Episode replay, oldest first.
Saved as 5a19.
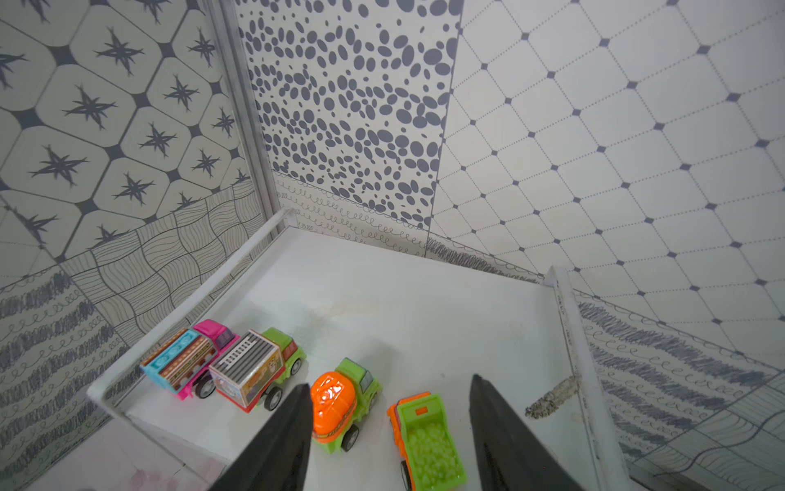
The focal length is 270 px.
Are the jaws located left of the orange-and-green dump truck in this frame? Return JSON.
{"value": true}
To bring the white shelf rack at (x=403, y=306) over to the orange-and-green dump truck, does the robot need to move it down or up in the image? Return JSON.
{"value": "down"}
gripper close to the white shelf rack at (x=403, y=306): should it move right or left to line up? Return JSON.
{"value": "right"}
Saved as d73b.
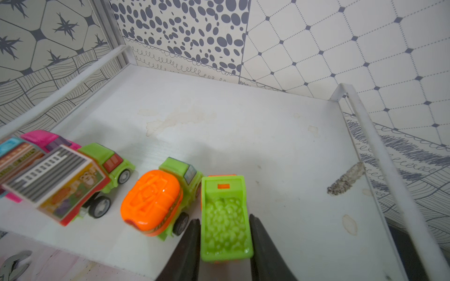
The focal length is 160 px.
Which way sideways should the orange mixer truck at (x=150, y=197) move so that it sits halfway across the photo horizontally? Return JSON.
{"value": "right"}
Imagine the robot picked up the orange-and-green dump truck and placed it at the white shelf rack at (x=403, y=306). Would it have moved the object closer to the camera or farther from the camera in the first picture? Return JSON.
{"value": "farther"}
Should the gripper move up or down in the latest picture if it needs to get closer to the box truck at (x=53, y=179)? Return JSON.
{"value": "up"}
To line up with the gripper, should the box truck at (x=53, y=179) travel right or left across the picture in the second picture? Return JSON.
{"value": "right"}
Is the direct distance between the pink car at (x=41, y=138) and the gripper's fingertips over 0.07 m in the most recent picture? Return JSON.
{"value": true}
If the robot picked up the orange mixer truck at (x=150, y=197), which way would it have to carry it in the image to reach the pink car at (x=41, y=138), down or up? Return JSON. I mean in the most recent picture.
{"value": "up"}
